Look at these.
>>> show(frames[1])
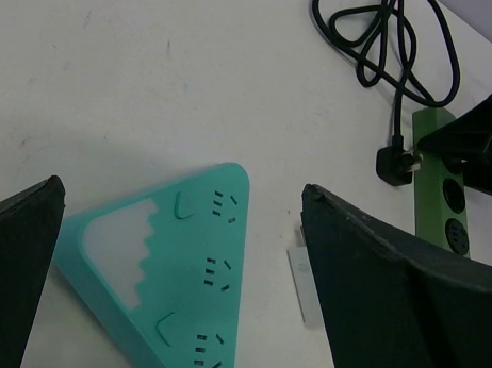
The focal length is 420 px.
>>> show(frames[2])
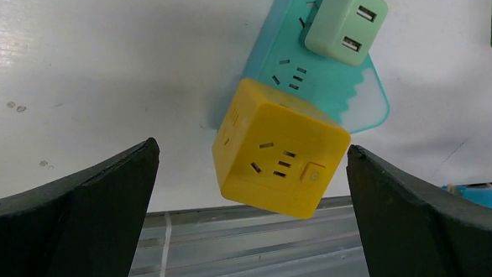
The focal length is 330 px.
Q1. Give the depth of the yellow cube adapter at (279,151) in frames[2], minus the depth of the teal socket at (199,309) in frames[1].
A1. -53mm.

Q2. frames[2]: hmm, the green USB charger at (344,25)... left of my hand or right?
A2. Right.

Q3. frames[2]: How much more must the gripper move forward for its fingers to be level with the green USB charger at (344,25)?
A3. Roughly 69mm.

